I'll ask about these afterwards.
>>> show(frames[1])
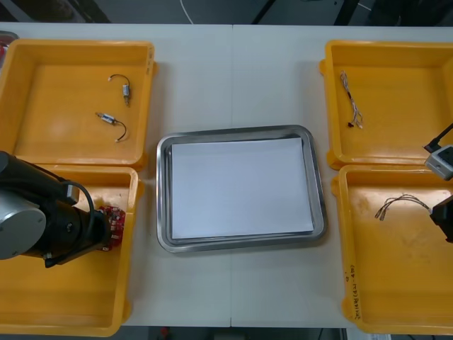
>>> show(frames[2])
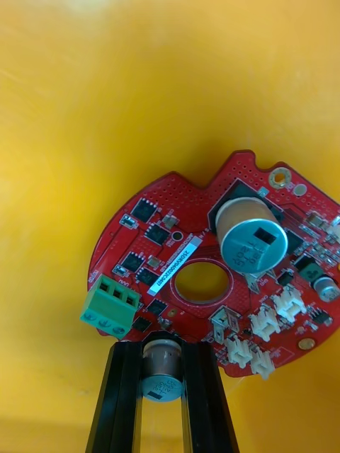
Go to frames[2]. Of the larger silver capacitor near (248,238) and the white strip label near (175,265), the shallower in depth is the larger silver capacitor.
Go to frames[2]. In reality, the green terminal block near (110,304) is 16 mm wide.
